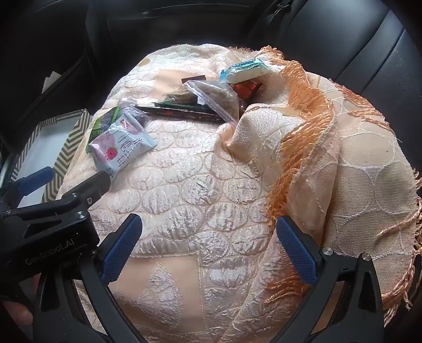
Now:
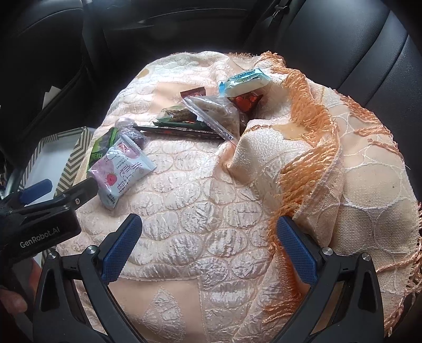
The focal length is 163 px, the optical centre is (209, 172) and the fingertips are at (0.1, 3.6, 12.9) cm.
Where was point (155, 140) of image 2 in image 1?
[156, 120]
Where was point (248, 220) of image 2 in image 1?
[248, 195]
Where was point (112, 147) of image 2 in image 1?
[113, 123]
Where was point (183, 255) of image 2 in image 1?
[183, 227]
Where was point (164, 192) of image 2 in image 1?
[164, 167]
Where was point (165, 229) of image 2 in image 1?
[164, 201]
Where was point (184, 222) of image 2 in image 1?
[185, 193]
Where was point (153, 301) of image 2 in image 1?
[149, 280]
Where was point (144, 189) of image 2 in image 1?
[145, 165]
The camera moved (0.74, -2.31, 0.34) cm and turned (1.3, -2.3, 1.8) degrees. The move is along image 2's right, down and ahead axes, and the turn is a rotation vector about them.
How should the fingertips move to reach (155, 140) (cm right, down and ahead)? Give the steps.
Same point in image 1: (156, 120)
Lens distortion: too large to triangulate
Estimated depth ~ 22.5 cm
Right of the camera ~ -7.8 cm
Down from the camera ~ -4.6 cm
Offset = (right, down, depth) - fingertips = (-7.8, -4.6, 22.5) - (0.1, 3.6, 12.9) = (-7.9, -8.2, 9.6) cm
If I closed now, would that point be between the fingertips? no
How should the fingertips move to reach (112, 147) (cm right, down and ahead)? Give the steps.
Same point in image 1: (113, 123)
Lens distortion: too large to triangulate
Estimated depth ~ 18.1 cm
Right of the camera ~ -12.5 cm
Down from the camera ~ -3.2 cm
Offset = (right, down, depth) - fingertips = (-12.5, -3.2, 18.1) - (0.1, 3.6, 12.9) = (-12.6, -6.8, 5.2) cm
If I closed now, would that point be between the fingertips? no
